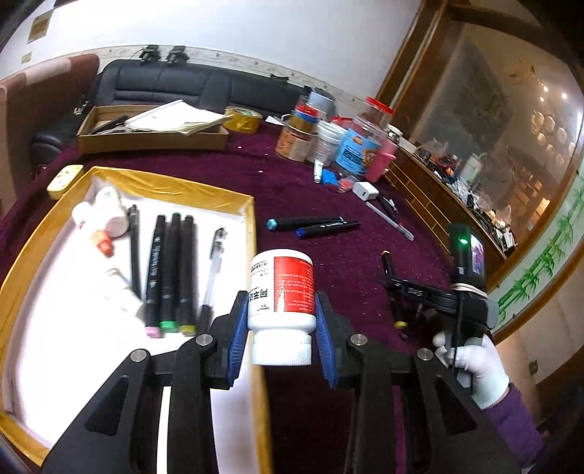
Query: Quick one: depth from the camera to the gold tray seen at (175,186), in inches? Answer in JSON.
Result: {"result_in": 9.8}
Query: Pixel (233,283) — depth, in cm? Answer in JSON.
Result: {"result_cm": 22.0}
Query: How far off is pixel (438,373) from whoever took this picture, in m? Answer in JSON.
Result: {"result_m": 0.052}
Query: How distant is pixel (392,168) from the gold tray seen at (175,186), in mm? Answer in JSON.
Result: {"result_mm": 1362}
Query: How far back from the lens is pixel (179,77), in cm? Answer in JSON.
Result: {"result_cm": 103.9}
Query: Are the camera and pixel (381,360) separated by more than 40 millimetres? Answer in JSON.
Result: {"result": true}
